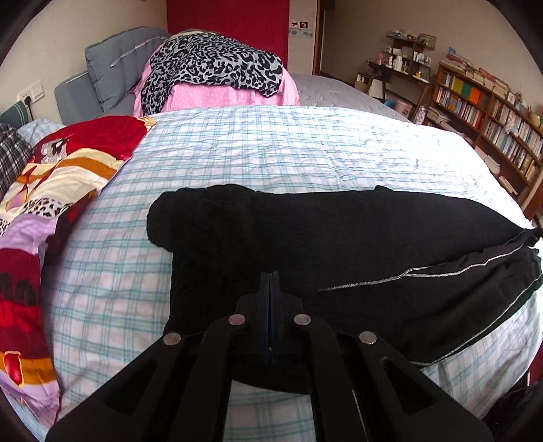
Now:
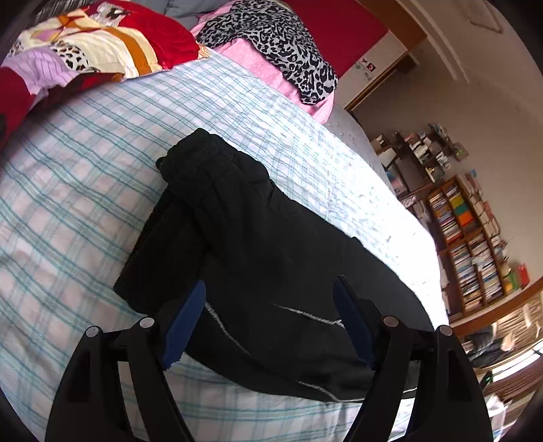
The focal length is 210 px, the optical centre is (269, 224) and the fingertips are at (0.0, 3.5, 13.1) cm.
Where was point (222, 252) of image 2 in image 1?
[236, 275]
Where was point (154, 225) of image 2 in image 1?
[173, 288]
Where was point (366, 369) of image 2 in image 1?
[452, 312]
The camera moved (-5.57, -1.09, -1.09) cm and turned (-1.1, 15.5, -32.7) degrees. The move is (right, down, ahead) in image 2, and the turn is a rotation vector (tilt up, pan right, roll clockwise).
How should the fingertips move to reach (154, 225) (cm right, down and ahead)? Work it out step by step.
Match in image 1: (173, 288)
Lens distortion: large, but it mostly cancels out here
With the camera's turn undone = (173, 288) rotated by (1.1, -15.5, 32.7) degrees = (71, 204)
Shift in x = 71 - 154 = -83 px
Pixels from centre = 71 - 269 = -198 px
Depth = (focal length * move right - pixels from centre * move ahead) / shift = (210 * (-5.57) - (-198) * (-1.09)) / (-83) = (-1169.7 - 215.82) / (-83) = -1385.52 / (-83) = 16.7 cm
Right of the camera ≈ -10.3 cm
Down from the camera ≈ 0.1 cm
Offset = (right, down, depth) - fingertips = (-10.3, 0.1, 16.7) - (0.0, 3.5, 13.1) = (-10.3, -3.4, 3.6) cm
If I closed now, would that point be between the fingertips? no
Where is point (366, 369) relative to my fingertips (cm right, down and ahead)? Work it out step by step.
Match in image 1: (452, 312)
Lens distortion: too large to triangulate
Estimated depth ≈ 22.8 cm
Right of the camera ≈ 14.2 cm
Down from the camera ≈ 21.0 cm
Offset = (right, down, depth) - fingertips = (14.2, 21.0, 22.8) - (0.0, 3.5, 13.1) = (14.2, 17.5, 9.7) cm
If I closed now, would that point be between the fingertips? no
